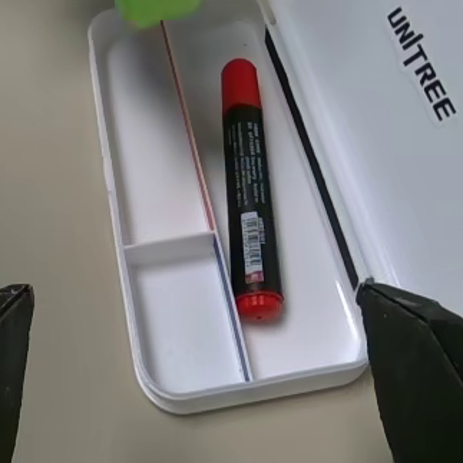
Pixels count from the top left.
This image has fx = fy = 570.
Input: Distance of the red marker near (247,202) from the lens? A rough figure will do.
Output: Around 22 centimeters.
